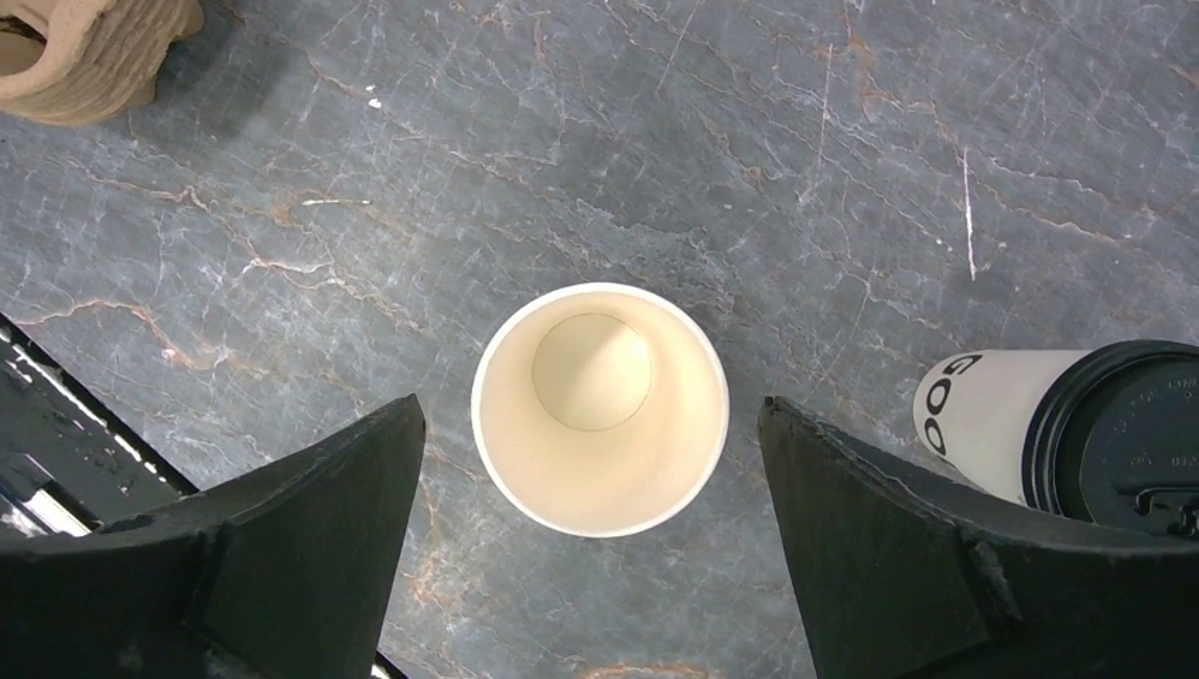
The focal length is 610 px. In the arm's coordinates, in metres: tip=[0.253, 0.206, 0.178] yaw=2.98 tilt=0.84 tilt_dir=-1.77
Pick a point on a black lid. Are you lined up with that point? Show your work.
Black lid: pixel (1113, 432)
Where the gripper would land if lowered straight down: (578, 358)
Offset right in the picture: about 0.184 m
Offset up in the picture: about -0.018 m
Picture right, in the arm's axes = (cos(yaw), sin(yaw)) = (cos(2.98), sin(2.98)) = (-0.987, 0.161)
Picture up, in the arm's axes = (-sin(yaw), cos(yaw)) = (-0.161, -0.987)
Move = offset right * picture right + offset up * picture up = 0.184 * (-0.987, 0.161) + (-0.018) * (-0.161, -0.987) = (-0.179, 0.047) m
Goal = tip + move = (0.253, 0.206) + (-0.179, 0.047) = (0.074, 0.253) m
Length of the move = sqrt((-0.179)^2 + 0.047^2) = 0.185 m
Lined up (within 0.02 m)? 0.185 >= 0.02, so no
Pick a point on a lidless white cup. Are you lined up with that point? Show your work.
Lidless white cup: pixel (601, 388)
Where the gripper would land if lowered straight down: (578, 358)
Offset right in the picture: about 0.013 m
Offset up in the picture: about -0.016 m
Picture right, in the arm's axes = (cos(yaw), sin(yaw)) = (cos(2.98), sin(2.98)) = (-0.987, 0.161)
Picture up, in the arm's axes = (-sin(yaw), cos(yaw)) = (-0.161, -0.987)
Move = offset right * picture right + offset up * picture up = 0.013 * (-0.987, 0.161) + (-0.016) * (-0.161, -0.987) = (-0.010, 0.018) m
Goal = tip + move = (0.253, 0.206) + (-0.010, 0.018) = (0.243, 0.224) m
Length of the move = sqrt((-0.010)^2 + 0.018^2) = 0.021 m
Lined up (within 0.02 m)? 0.021 >= 0.02, so no
